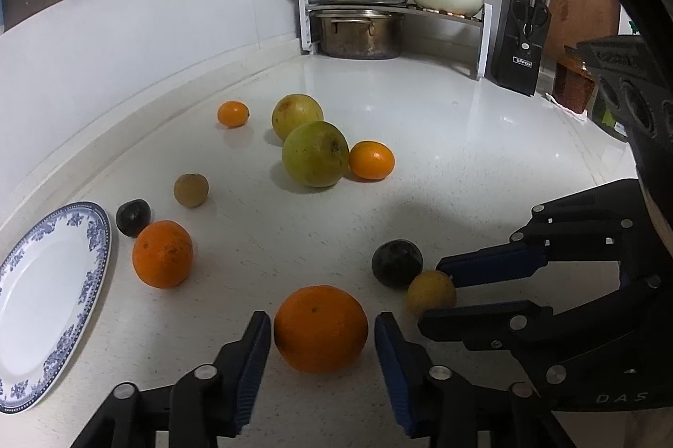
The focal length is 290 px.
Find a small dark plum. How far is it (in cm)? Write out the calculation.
Pixel: (396, 260)
Endpoints: (379, 281), (414, 244)
Span in the image = sqrt((414 - 379)^2 + (281 - 244)^2) = 51 px
True span: about 2.7 cm
Depth = focal length * true span / span in the image = 290 * 2.7 / 51 = 15.4 cm
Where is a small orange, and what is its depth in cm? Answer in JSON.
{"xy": [321, 328], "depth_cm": 10.7}
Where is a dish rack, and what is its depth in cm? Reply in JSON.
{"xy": [311, 0], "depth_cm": 46.3}
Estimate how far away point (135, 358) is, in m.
0.131
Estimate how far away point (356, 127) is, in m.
0.287
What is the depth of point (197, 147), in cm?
28.4
